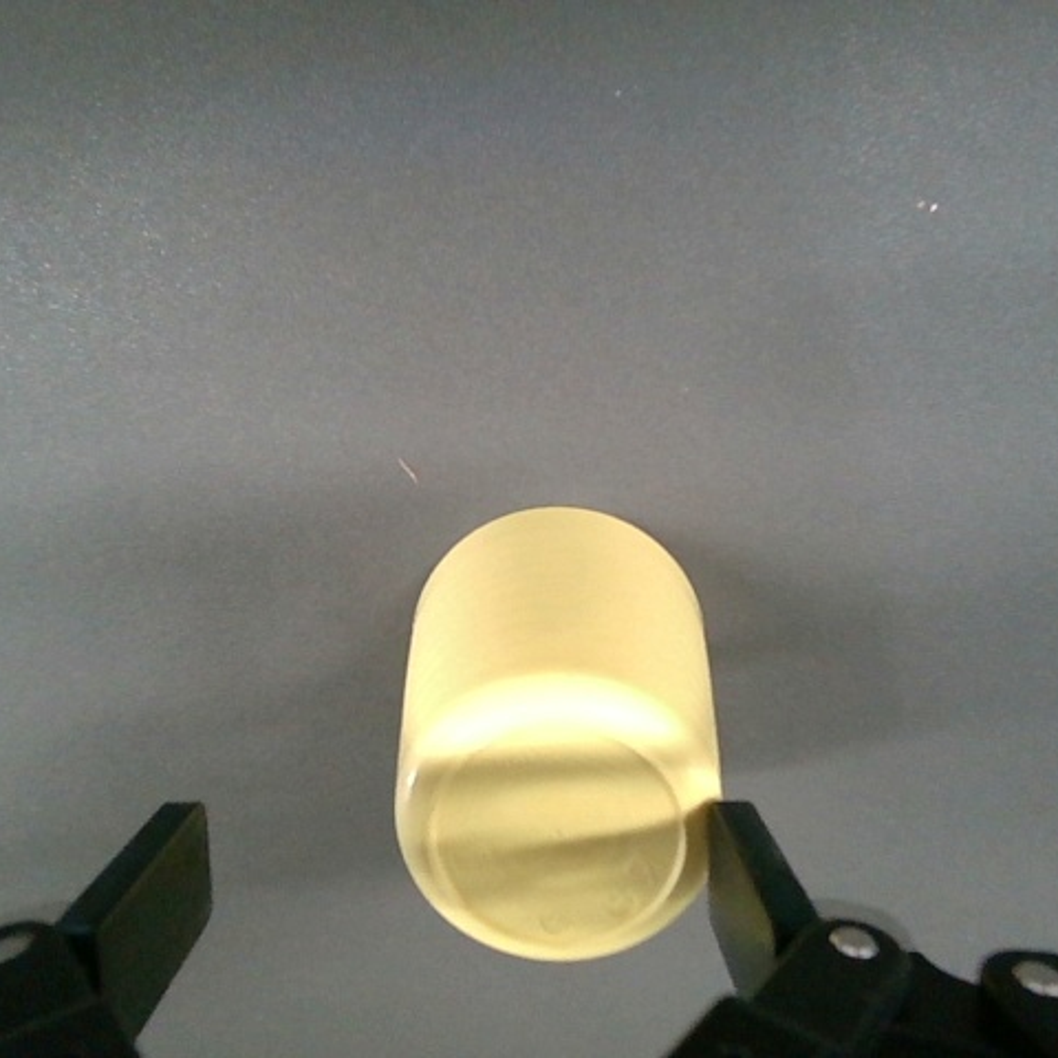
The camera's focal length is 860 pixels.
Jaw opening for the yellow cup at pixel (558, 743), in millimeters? Side to side, the width of the yellow cup at pixel (558, 743) is about 56 mm.
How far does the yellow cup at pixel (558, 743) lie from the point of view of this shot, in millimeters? The depth of the yellow cup at pixel (558, 743) is 138 mm.
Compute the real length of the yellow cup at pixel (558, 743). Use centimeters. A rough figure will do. Tip to tip, the yellow cup at pixel (558, 743) measures about 10 cm.
